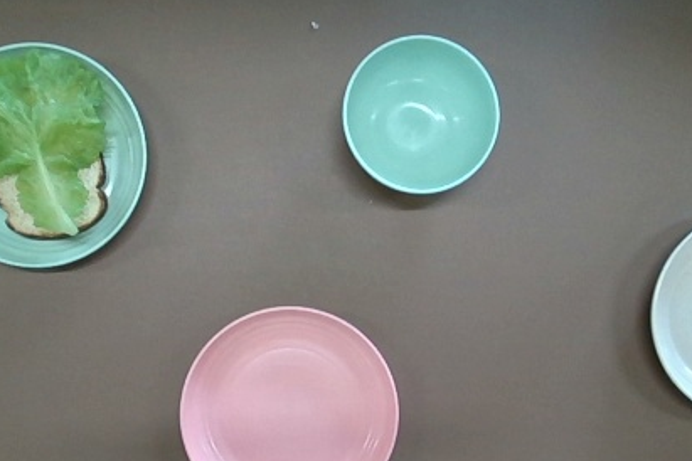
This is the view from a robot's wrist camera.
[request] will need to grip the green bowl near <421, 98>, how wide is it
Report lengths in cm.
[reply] Approx. 13.6 cm
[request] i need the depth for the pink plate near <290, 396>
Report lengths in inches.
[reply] Approx. 24.3 in
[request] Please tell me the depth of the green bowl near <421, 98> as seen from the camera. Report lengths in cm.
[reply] Approx. 59.6 cm
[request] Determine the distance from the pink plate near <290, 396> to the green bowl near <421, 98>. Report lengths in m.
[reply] Approx. 0.301 m
